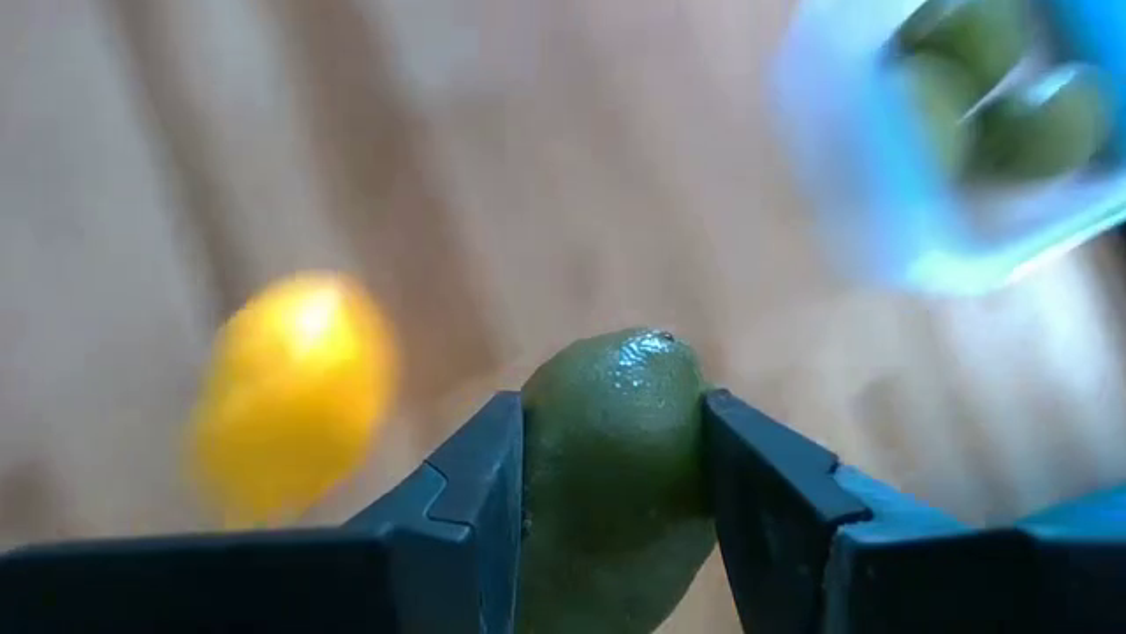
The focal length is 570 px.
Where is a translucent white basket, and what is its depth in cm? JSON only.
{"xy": [908, 236], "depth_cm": 26.3}
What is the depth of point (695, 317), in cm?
23.2
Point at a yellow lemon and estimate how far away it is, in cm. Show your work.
Location: (303, 372)
Edges: (205, 376), (375, 427)
Size in the image = √((375 − 205)² + (427 − 376)²) = 177 px
Actual size ≈ 4.6 cm
Distance from the camera = focal length × actual size ÷ size in the image = 570 × 4.6 ÷ 177 = 14.8 cm
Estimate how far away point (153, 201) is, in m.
0.186
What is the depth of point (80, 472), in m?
0.174
